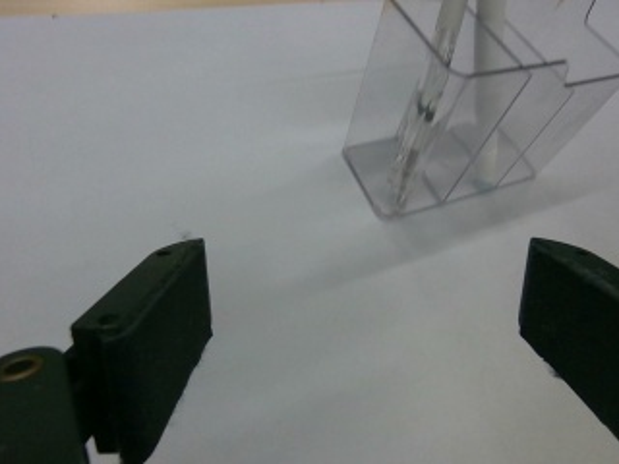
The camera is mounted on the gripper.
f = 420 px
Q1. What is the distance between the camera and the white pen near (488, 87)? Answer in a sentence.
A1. The distance between the lens and the white pen near (488, 87) is 6.6 inches.

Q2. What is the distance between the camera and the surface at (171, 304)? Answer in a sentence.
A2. The distance between the lens and the surface at (171, 304) is 3.1 inches.

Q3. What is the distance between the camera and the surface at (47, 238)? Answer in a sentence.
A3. The distance between the lens and the surface at (47, 238) is 8.1 inches.

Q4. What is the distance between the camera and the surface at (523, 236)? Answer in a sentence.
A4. The distance between the lens and the surface at (523, 236) is 9.8 inches.

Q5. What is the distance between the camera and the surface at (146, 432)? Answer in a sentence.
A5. The distance between the lens and the surface at (146, 432) is 2.8 inches.

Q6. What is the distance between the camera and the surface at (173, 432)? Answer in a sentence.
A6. The distance between the lens and the surface at (173, 432) is 6.7 inches.

